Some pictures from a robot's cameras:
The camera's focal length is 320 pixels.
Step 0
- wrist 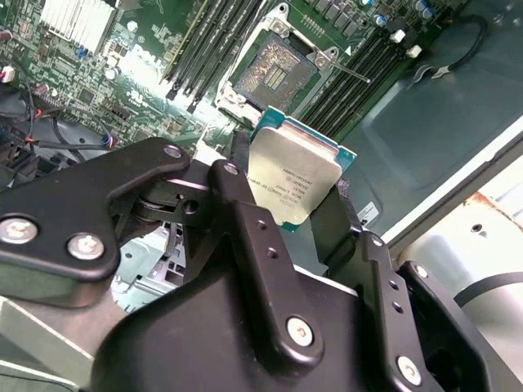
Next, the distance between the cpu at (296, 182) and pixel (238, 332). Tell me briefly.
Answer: Roughly 3.6 inches.
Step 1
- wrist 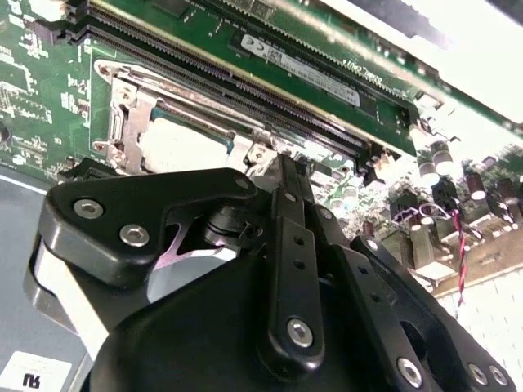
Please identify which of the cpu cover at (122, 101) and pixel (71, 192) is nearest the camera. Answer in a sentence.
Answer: That's pixel (71, 192).
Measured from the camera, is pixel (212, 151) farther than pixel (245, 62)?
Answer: Yes
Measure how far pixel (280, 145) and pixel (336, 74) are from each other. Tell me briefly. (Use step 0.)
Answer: roughly 7.2 inches
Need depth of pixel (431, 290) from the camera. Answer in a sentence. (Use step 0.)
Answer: I'd estimate 4.1 inches.
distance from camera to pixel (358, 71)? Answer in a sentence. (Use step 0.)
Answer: It's about 11.2 inches away.
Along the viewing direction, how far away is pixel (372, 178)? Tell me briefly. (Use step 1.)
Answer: Looks like 5.8 inches.
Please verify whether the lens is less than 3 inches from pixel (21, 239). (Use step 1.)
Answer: No
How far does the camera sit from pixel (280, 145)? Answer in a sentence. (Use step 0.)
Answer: It's roughly 5.4 inches from the lens.
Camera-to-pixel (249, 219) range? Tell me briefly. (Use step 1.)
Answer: About 4.5 inches from the camera.
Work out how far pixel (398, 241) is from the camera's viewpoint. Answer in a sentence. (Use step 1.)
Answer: It's roughly 7.8 inches from the lens.
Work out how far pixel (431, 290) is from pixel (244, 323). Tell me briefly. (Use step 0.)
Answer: Around 2.7 inches.
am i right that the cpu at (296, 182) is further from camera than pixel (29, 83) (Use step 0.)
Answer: No
